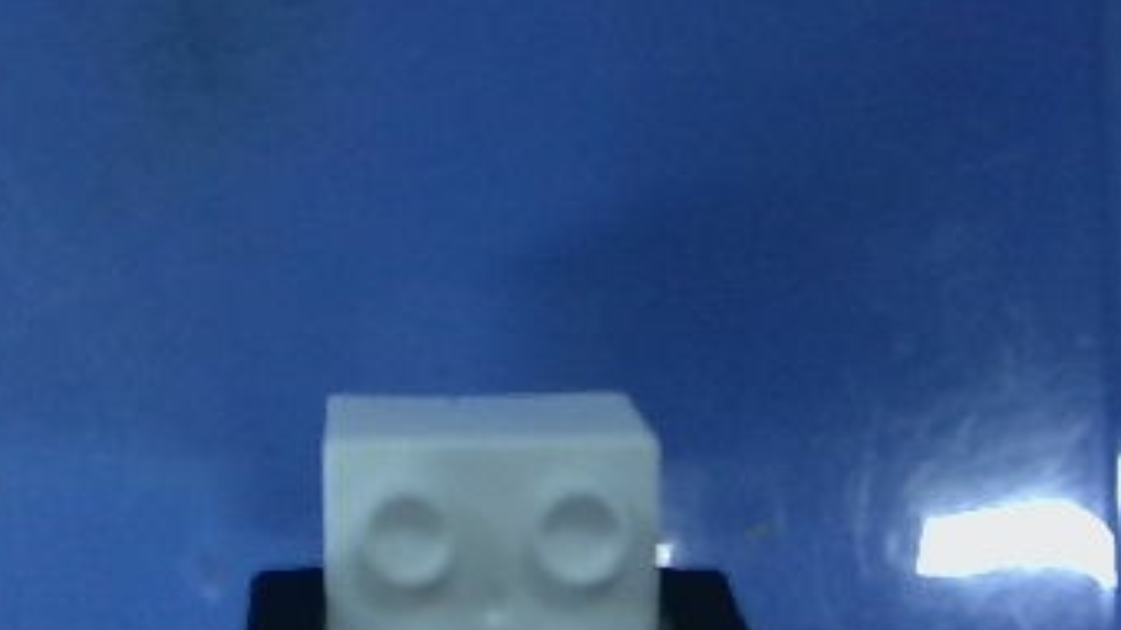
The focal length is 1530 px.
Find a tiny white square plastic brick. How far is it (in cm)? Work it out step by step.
Location: (489, 522)
Edge pixels: (328, 580), (654, 580)
Span in the image = 654 − 328 = 326 px
Physical span ≈ 3.2 cm
Distance = focal length × physical span ÷ span in the image = 1530 × 3.2 ÷ 326 = 15.0 cm
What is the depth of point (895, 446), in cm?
18.0
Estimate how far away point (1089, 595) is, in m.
0.180
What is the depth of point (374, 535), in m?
0.148
